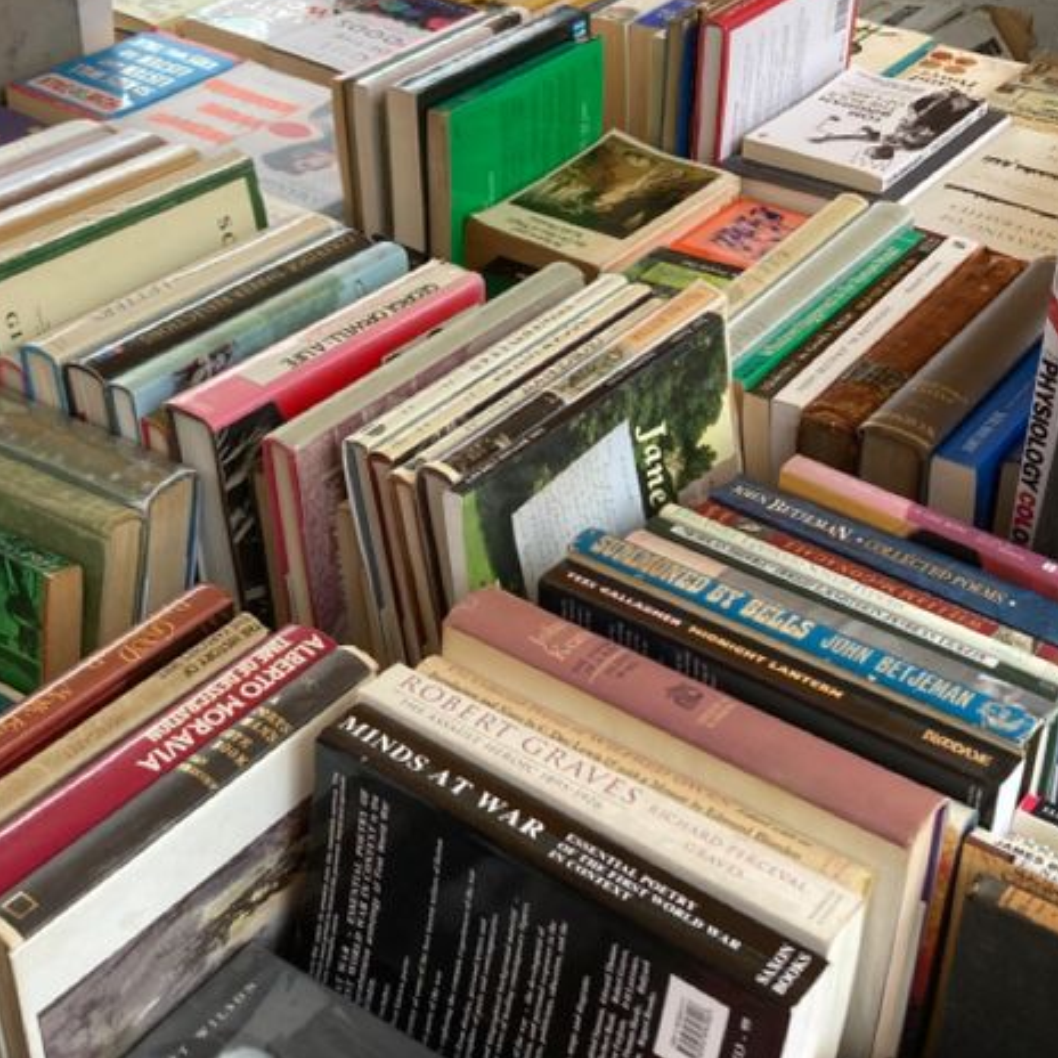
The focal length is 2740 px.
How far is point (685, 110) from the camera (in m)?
1.863
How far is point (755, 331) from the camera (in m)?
1.566
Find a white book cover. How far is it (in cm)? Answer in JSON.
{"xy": [1056, 370], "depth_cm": 141.2}
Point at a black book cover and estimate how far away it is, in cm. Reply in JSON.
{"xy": [555, 958], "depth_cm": 117.7}
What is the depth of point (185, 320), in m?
1.470
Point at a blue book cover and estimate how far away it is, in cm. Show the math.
Position in the image: (824, 641)
Edge pixels: (578, 536), (1038, 737)
Size in the image = √((1038 - 578)² + (737 - 536)²) = 502 px
Real size ≈ 23.4 cm
Distance = focal length × real size / size in the image = 2740 × 23.4 / 502 = 127.7 cm
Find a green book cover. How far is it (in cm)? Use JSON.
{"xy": [101, 256], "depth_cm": 152.0}
